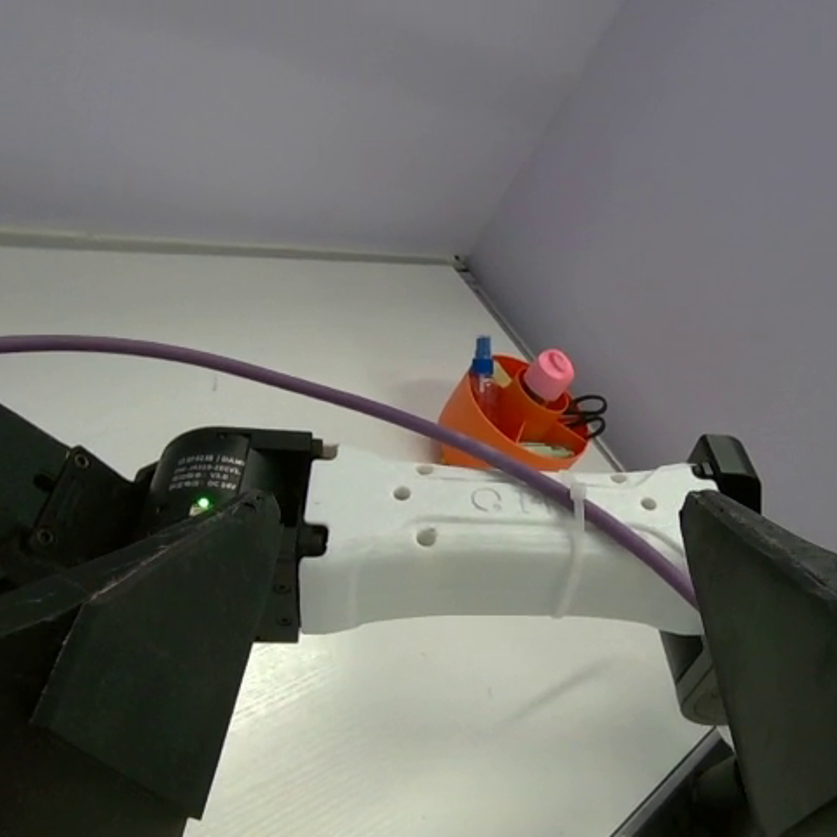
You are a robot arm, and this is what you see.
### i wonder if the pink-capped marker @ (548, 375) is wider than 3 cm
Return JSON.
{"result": true}

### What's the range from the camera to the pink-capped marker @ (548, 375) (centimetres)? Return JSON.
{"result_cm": 65.9}

